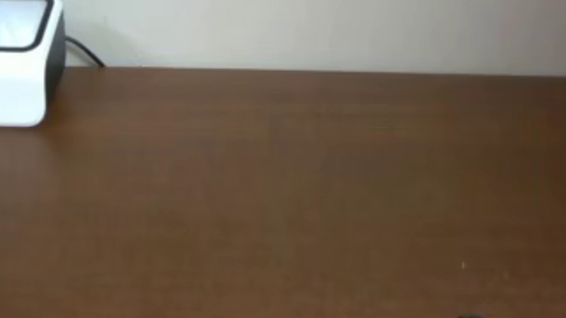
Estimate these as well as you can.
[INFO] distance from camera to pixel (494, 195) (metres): 0.467
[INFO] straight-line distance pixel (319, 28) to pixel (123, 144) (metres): 0.268
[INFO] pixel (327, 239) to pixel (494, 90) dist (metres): 0.334
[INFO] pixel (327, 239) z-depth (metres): 0.394
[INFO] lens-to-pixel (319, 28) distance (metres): 0.630
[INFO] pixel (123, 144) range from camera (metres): 0.469
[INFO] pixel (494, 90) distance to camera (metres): 0.642
